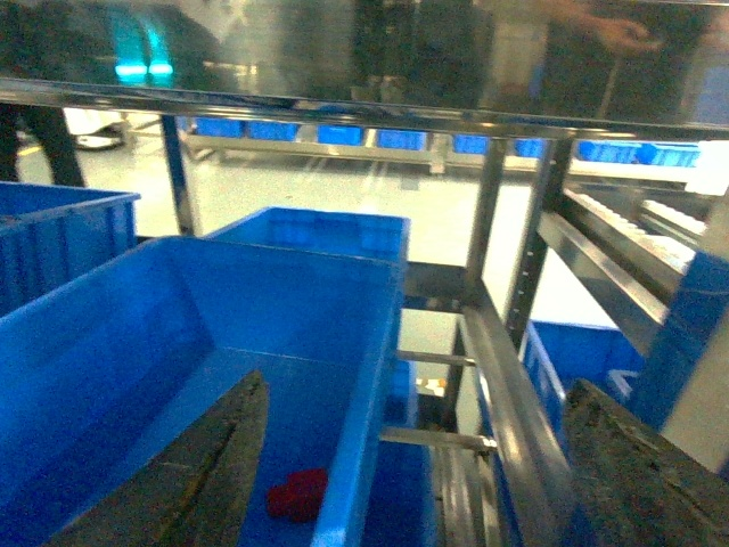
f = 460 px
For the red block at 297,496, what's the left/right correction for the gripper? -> 7.4 cm to the left
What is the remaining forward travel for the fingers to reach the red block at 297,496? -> Approximately 17.5 cm
